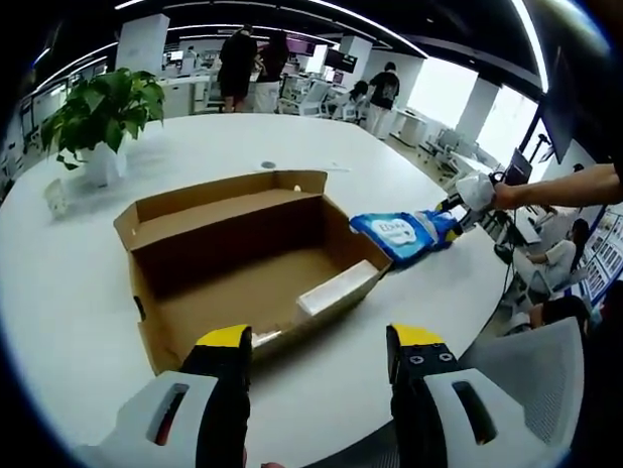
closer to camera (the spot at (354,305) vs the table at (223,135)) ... the spot at (354,305)
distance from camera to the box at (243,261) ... 31.6 centimeters
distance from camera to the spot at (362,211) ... 49.2 centimeters
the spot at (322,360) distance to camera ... 23.7 centimeters
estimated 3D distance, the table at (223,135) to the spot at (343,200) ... 50.0 centimeters
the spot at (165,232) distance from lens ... 22.5 centimeters
